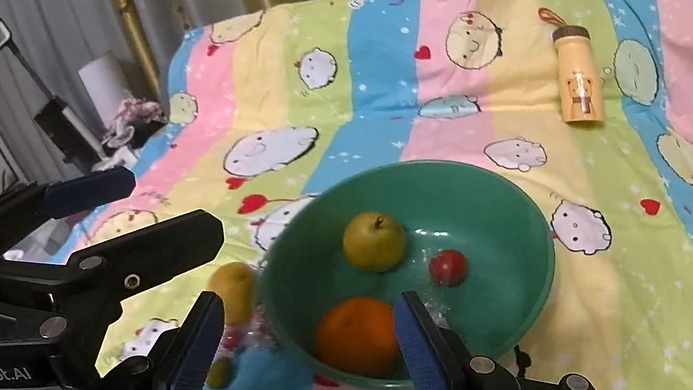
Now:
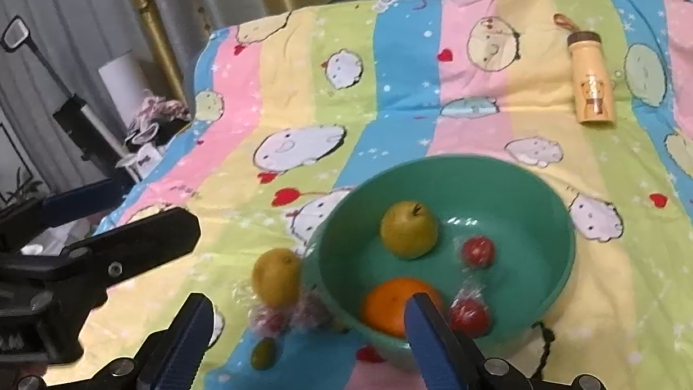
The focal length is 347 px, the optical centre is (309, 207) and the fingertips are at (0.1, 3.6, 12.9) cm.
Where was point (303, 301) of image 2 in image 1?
[257, 319]
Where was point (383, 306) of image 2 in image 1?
[337, 328]
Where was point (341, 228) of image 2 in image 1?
[299, 241]
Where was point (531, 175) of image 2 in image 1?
[508, 182]
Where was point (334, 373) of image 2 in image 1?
out of view
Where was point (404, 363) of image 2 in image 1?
[359, 389]
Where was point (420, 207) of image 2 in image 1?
[383, 220]
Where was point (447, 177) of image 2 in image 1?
[418, 184]
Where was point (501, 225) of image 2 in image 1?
[474, 237]
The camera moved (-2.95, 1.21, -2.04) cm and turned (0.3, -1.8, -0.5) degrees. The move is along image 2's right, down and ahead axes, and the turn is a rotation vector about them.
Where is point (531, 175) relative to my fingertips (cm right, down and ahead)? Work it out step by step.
Same point in image 1: (508, 182)
Lens distortion: too large to triangulate
Depth ~ 25.6 cm
Right of the camera ~ 19.3 cm
Down from the camera ~ -2.8 cm
From the fingertips = (right, down, depth) - fingertips = (19.3, -2.8, 25.6) - (0.1, 3.6, 12.9) = (19.2, -6.4, 12.7) cm
Between the fingers? no
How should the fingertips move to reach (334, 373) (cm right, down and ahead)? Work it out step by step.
Same point in image 1: out of view, so can't triangulate
Depth ~ 25.8 cm
Right of the camera ~ 2.0 cm
Down from the camera ~ 13.4 cm
From the fingertips = (right, down, depth) - fingertips = (2.0, 13.4, 25.8) - (0.1, 3.6, 12.9) = (1.9, 9.8, 12.9) cm
Between the fingers? no
